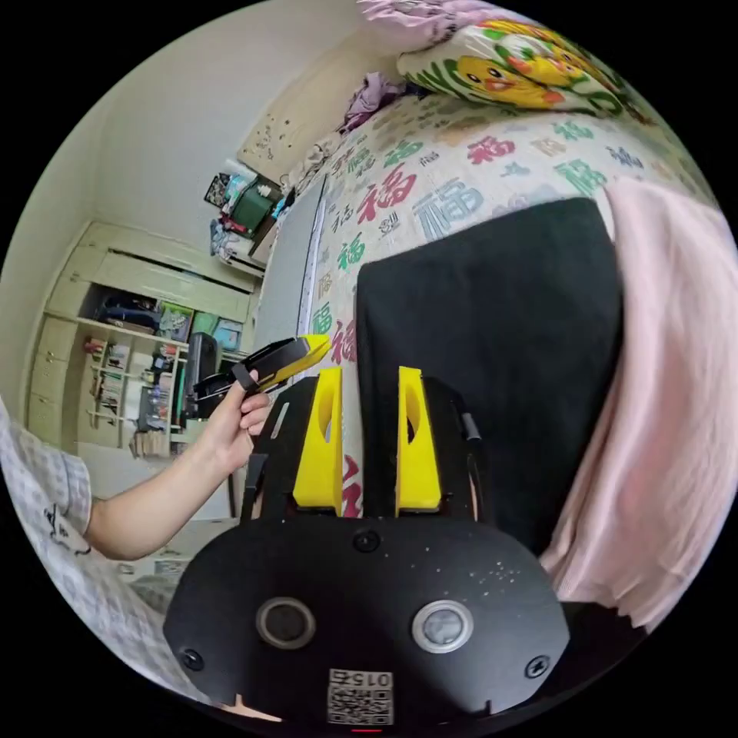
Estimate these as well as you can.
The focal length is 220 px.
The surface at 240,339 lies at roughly 277 cm from the camera.
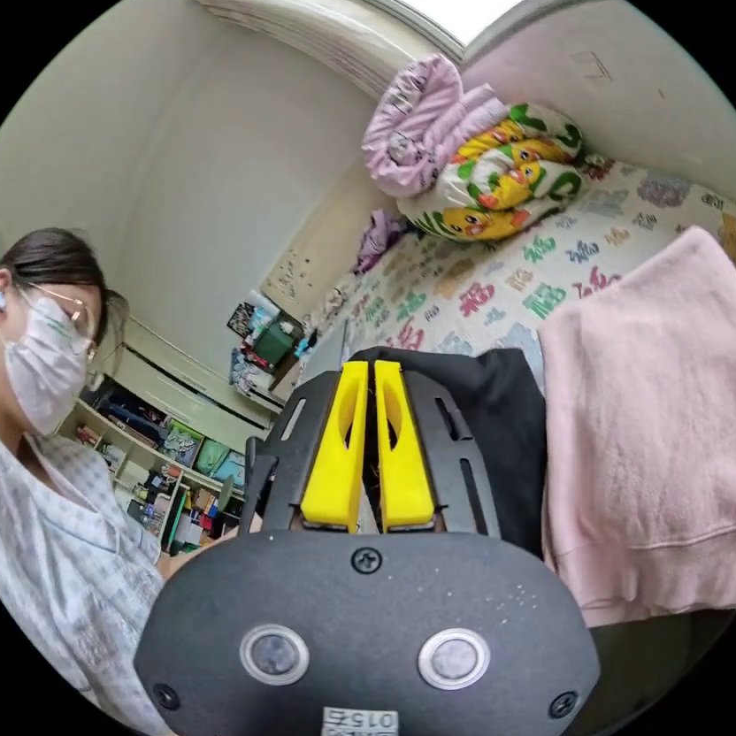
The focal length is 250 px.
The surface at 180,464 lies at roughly 222 cm from the camera.
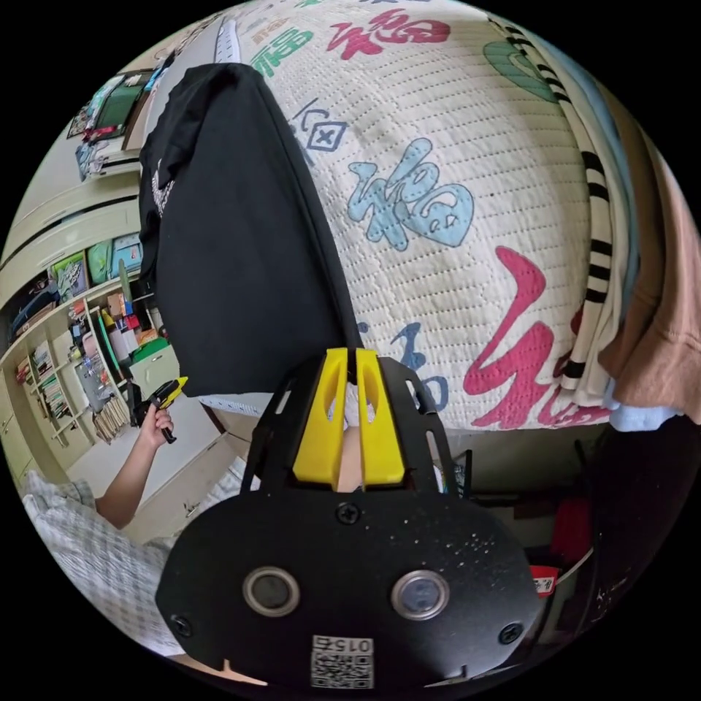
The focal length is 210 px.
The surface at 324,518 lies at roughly 4 cm from the camera.
